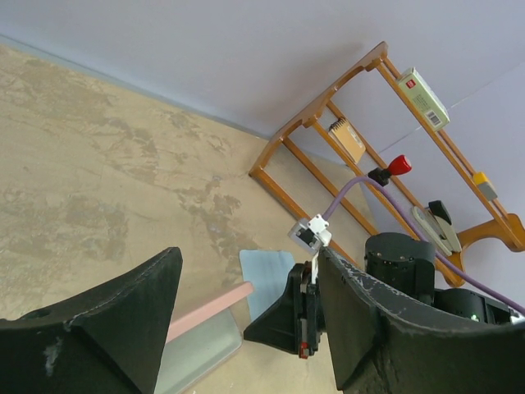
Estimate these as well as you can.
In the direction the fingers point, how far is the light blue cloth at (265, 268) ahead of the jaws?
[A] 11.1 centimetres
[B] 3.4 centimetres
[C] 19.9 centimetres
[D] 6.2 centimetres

C

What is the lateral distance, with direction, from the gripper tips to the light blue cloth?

0.7 centimetres to the right

